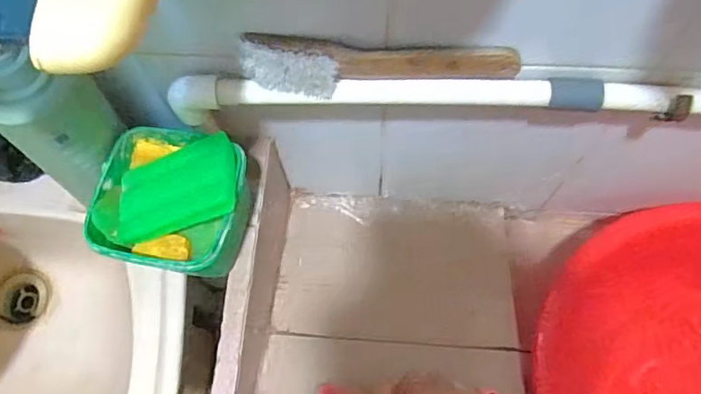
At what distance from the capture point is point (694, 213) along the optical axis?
1.928ft

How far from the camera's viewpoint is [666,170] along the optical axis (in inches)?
23.98

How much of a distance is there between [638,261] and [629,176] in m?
0.101

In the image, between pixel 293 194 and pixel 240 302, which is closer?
pixel 240 302

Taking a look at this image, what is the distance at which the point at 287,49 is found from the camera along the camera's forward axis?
393mm

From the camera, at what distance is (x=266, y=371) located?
1.788 ft

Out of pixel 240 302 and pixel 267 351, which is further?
pixel 267 351

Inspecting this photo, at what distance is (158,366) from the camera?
1.571 feet

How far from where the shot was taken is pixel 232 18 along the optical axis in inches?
21.31

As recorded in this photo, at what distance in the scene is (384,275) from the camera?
0.622m

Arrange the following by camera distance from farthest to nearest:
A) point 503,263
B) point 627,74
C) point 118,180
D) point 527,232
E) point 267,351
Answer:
point 527,232 > point 503,263 > point 267,351 > point 118,180 > point 627,74

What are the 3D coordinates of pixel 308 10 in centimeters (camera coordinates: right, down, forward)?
(-4.2, -18.8, 55.0)

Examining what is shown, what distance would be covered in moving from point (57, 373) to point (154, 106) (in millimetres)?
320

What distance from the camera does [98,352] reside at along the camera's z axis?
0.589m

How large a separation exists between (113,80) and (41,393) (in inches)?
13.68

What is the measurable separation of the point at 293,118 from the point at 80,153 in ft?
0.659

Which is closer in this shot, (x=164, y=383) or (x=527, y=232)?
(x=164, y=383)

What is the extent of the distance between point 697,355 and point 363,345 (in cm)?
36.9

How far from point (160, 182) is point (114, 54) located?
24.3 cm

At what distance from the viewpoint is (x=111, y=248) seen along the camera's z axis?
0.436 metres

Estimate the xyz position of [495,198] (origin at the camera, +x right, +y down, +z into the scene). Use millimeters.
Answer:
(176, 2, 668)

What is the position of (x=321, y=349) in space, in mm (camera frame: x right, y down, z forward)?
(-30, 159, 570)

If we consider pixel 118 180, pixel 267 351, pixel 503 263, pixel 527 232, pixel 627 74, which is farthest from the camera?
pixel 527 232
